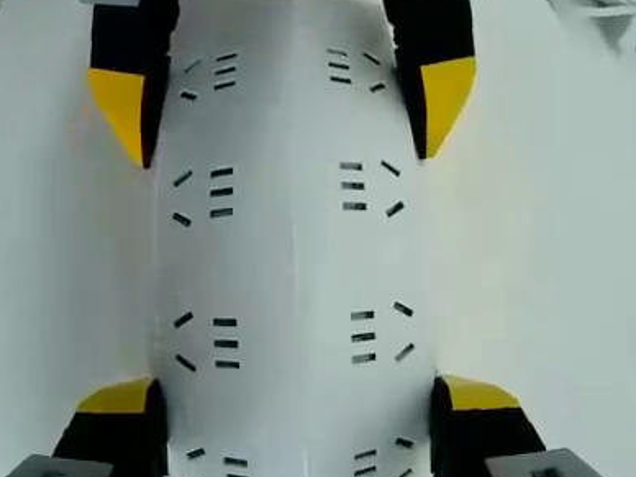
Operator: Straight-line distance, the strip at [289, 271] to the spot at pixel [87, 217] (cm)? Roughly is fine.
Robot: Just about 9 centimeters.
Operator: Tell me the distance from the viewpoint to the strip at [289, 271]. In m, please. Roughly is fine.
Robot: About 0.10 meters.
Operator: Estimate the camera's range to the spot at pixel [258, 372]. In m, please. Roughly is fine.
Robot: That's 0.09 meters.
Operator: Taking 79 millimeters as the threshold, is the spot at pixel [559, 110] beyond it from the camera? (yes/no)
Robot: Yes.
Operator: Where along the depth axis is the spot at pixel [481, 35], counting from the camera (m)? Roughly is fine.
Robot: That's 0.15 meters.
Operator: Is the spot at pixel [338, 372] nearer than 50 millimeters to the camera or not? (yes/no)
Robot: No.
